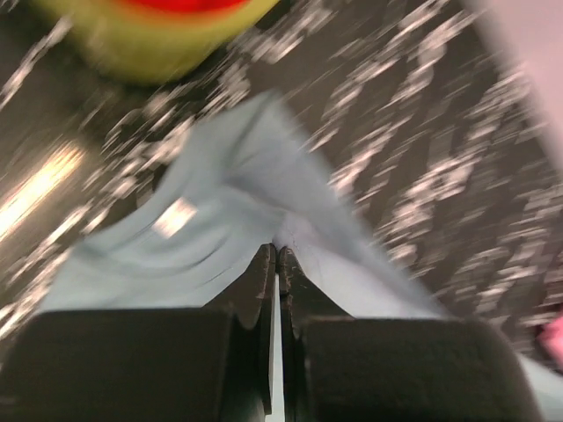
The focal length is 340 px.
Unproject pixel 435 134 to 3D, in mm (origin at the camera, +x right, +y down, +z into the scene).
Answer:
(201, -106, 452)

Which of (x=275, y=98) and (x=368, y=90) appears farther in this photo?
(x=368, y=90)

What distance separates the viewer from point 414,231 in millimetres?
452

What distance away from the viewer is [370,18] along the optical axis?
0.40 metres

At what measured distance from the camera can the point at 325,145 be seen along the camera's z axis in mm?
388

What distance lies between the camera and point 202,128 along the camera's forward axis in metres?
0.33

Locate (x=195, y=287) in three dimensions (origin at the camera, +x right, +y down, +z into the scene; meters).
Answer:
(-0.087, 0.073, 0.342)

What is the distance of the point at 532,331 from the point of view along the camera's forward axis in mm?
573

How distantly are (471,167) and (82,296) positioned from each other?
0.50 metres

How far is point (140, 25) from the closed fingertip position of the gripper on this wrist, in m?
0.13

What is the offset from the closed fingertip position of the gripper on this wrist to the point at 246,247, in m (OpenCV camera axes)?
(-0.036, 0.015, 0.208)

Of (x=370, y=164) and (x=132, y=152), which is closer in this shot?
(x=132, y=152)

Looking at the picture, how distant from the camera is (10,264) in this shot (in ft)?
0.92

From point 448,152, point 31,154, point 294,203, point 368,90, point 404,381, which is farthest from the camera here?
point 448,152

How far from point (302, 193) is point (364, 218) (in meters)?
0.09

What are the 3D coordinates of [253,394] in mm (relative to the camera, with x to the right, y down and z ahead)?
(-5, 34, 64)

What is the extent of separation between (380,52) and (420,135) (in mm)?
116

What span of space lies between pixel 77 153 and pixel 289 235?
0.707 feet

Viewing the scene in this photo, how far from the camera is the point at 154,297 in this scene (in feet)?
1.07

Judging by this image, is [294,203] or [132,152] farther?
[294,203]

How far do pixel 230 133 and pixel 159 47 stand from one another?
0.574ft

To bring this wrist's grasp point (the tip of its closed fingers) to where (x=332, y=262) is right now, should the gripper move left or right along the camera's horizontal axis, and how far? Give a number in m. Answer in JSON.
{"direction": "right", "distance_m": 0.060}

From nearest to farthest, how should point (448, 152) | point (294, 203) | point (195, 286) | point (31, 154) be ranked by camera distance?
point (31, 154) < point (195, 286) < point (294, 203) < point (448, 152)

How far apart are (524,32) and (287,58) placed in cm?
32.5

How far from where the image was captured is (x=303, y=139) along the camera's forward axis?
1.234 feet

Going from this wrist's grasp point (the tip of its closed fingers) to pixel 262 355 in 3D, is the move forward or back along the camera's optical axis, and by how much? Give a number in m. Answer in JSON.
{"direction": "back", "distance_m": 0.092}

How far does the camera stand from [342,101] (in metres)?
0.39
